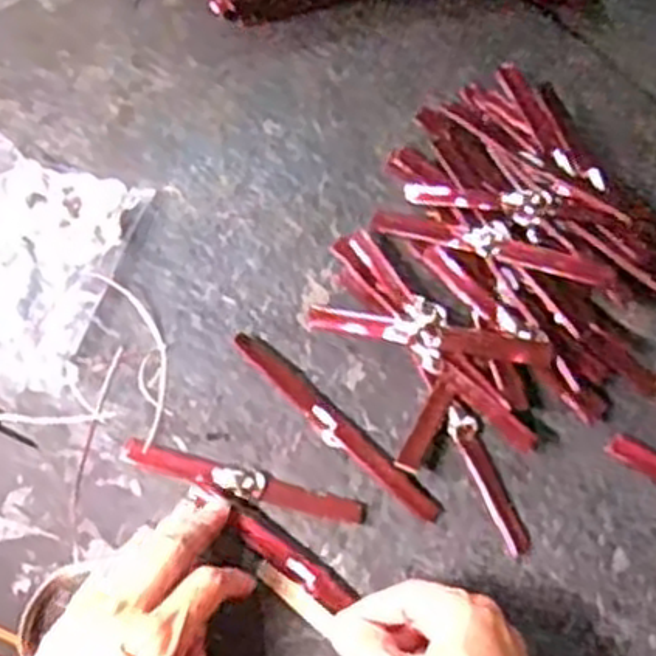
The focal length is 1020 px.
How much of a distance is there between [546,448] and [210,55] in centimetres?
33.7

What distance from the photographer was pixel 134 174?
640mm

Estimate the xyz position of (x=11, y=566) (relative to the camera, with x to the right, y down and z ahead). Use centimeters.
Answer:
(-17.9, 13.5, 57.0)

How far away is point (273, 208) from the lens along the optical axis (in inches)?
25.00

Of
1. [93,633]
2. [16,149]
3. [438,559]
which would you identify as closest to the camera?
[93,633]

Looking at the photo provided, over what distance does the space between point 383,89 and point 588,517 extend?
0.296 meters

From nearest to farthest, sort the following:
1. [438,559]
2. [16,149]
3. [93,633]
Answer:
[93,633] < [438,559] < [16,149]

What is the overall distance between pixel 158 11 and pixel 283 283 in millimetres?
220

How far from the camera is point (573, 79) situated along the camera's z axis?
66.2cm

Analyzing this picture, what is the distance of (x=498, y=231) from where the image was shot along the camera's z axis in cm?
60.6

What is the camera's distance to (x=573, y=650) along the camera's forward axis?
0.552 meters

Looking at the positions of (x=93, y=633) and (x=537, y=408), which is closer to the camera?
(x=93, y=633)

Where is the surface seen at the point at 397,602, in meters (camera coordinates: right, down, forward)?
(0.036, 0.140, 0.524)

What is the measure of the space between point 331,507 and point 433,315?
0.124 meters

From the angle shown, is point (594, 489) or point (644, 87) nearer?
point (594, 489)

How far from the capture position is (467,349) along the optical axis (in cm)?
58.3

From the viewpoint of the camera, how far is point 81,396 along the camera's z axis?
0.588 m

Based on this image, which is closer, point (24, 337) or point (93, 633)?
point (93, 633)

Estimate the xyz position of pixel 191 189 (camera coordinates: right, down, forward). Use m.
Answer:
(-0.086, -0.087, 0.637)

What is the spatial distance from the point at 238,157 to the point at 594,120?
8.91 inches

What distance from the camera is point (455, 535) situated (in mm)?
571

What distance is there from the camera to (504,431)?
585 millimetres

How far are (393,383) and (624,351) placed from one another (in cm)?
13.6
